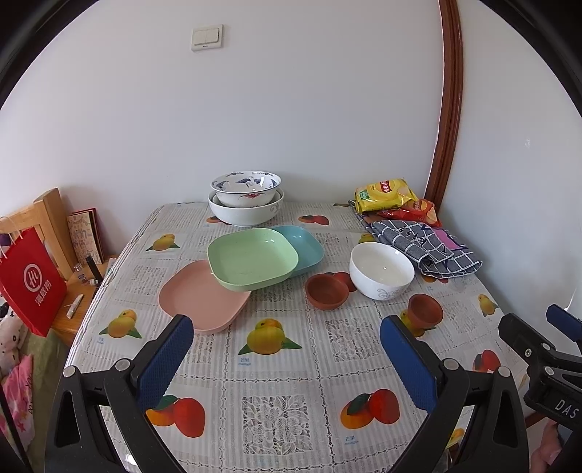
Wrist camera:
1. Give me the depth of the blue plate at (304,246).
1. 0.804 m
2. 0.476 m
2
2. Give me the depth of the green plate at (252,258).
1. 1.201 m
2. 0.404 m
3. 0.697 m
2
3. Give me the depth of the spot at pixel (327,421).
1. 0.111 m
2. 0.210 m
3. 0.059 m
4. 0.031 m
2
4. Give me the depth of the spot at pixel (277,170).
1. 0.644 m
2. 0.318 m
1
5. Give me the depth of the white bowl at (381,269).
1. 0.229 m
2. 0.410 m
2
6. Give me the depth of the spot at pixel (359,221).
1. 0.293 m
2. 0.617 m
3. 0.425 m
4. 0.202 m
2
